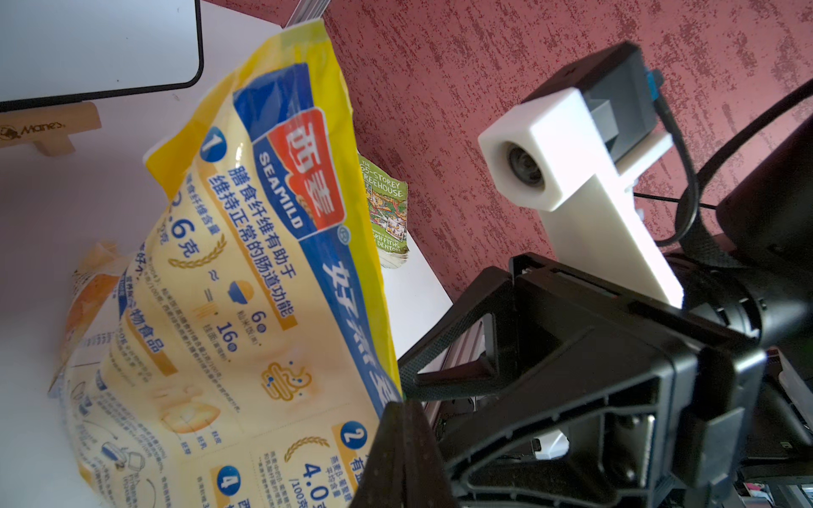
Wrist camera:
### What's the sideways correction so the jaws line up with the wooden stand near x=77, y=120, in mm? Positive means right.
-260

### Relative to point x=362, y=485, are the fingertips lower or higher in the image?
higher

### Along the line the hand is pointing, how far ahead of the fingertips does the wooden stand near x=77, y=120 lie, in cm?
18.5

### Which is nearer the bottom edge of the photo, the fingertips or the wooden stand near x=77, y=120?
the fingertips

